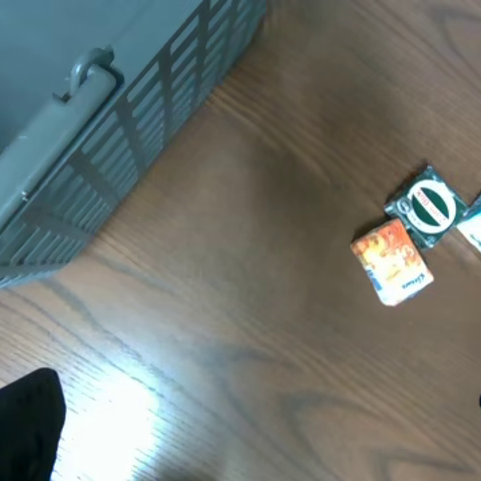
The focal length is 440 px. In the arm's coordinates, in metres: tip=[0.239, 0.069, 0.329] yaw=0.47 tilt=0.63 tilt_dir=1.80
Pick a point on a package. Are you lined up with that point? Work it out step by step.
Package: at (386, 251)
Where the gripper would land, going straight down: (208, 325)
Offset right in the picture: about 0.171 m
Offset up in the picture: about 0.074 m
Picture right, in the arm's axes = (cos(yaw), sin(yaw)) = (cos(0.47), sin(0.47)) = (0.892, 0.453)
Picture up, in the arm's axes = (-sin(yaw), cos(yaw)) = (-0.453, 0.892)
Move = offset right * picture right + offset up * picture up = 0.171 * (0.892, 0.453) + 0.074 * (-0.453, 0.892) = (0.119, 0.143) m
New position = tip + move = (0.239, 0.069) + (0.119, 0.143) = (0.358, 0.212) m
Length of the move = sqrt(0.119^2 + 0.143^2) = 0.186 m
Lined up (within 0.02 m)? 0.186 >= 0.02, so no
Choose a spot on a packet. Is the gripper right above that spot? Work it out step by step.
Packet: at (428, 206)
Where the gripper would land, going straight down: (208, 325)
Offset right in the picture: about 0.220 m
Offset up in the picture: about 0.122 m
Picture right, in the arm's axes = (cos(yaw), sin(yaw)) = (cos(0.47), sin(0.47)) = (0.892, 0.453)
Picture up, in the arm's axes = (-sin(yaw), cos(yaw)) = (-0.453, 0.892)
Move = offset right * picture right + offset up * picture up = 0.220 * (0.892, 0.453) + 0.122 * (-0.453, 0.892) = (0.141, 0.208) m
New position = tip + move = (0.239, 0.069) + (0.141, 0.208) = (0.380, 0.277) m
Length of the move = sqrt(0.141^2 + 0.208^2) = 0.251 m
Lined up (within 0.02 m)? 0.251 >= 0.02, so no
